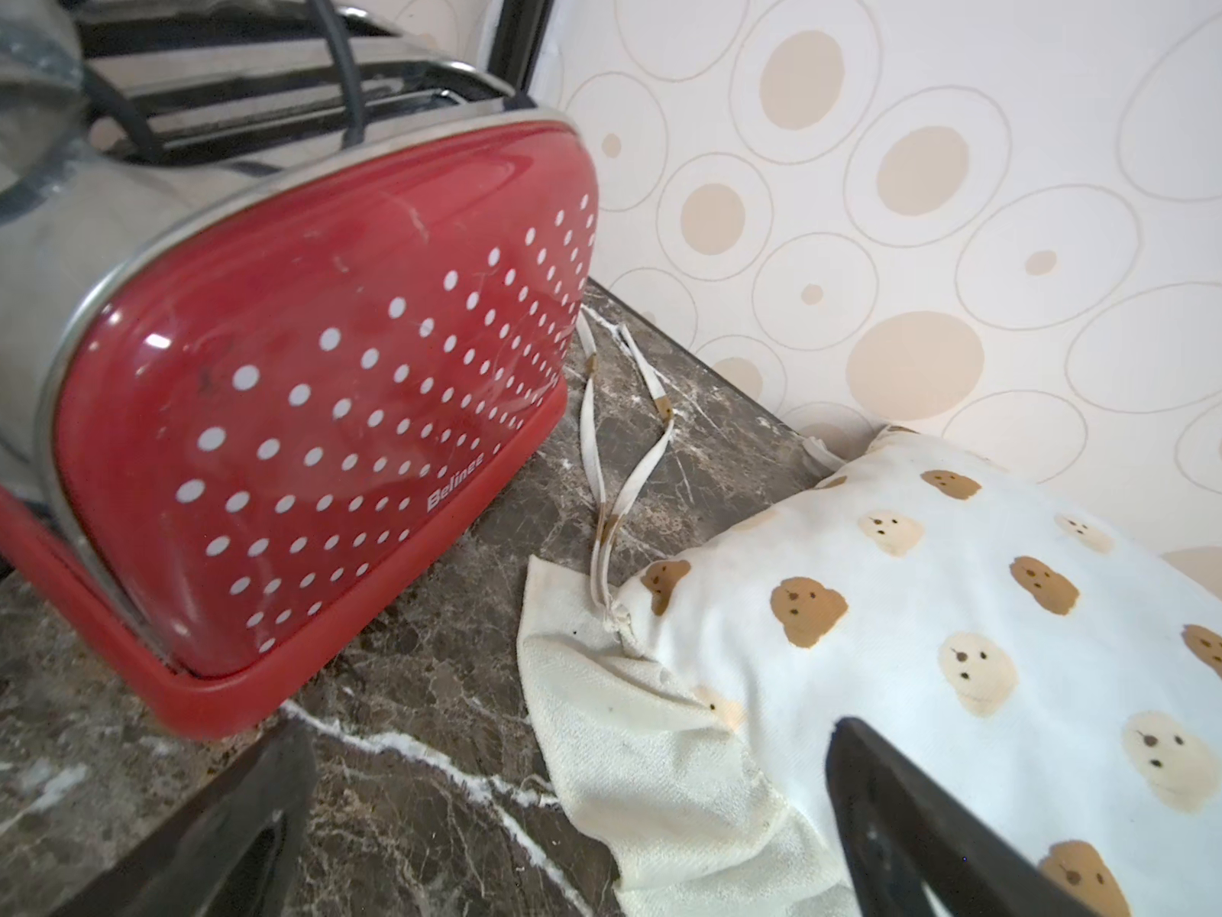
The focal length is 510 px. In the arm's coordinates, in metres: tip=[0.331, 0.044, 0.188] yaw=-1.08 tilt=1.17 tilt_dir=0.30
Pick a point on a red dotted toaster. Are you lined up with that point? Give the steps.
Red dotted toaster: pixel (280, 335)
Where the gripper would land, going straight down: (402, 822)
Offset right in the picture ~ -0.073 m
Offset up in the picture ~ 0.081 m
Picture right, in the arm's axes = (cos(yaw), sin(yaw)) = (cos(-1.08), sin(-1.08)) = (0.471, -0.882)
Picture up, in the arm's axes = (-sin(yaw), cos(yaw)) = (0.882, 0.471)
Move = offset right * picture right + offset up * picture up = -0.073 * (0.471, -0.882) + 0.081 * (0.882, 0.471) = (0.037, 0.103) m
Target = tip + move = (0.331, 0.044) + (0.037, 0.103) = (0.368, 0.147) m
Length of the move = sqrt(0.037**2 + 0.103**2) = 0.109 m
Lined up (within 0.02 m)? 0.109 >= 0.02, so no
